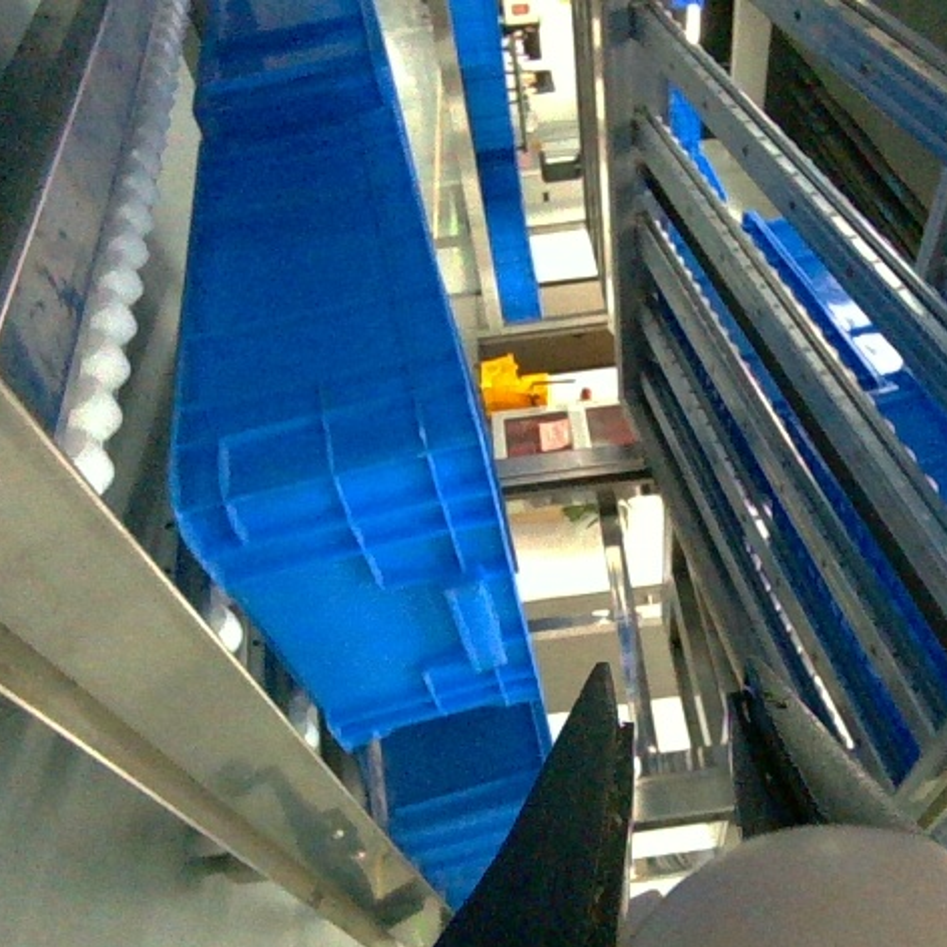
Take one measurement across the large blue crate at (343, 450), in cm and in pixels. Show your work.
Actual span ~ 15.0 cm
Edges: (173, 489), (480, 420)
Span in pixels = sqrt((480 - 173)**2 + (489 - 420)**2) = 315 px
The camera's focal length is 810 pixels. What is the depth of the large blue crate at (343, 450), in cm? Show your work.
Depth = focal length * actual span / span in pixels = 810 * 15.0 / 315 = 38.6 cm
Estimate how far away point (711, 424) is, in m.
1.135
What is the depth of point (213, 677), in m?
0.381
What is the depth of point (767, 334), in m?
0.928
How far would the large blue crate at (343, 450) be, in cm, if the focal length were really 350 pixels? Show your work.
Depth = focal length * actual span / span in pixels = 350 * 15.0 / 315 = 16.7 cm
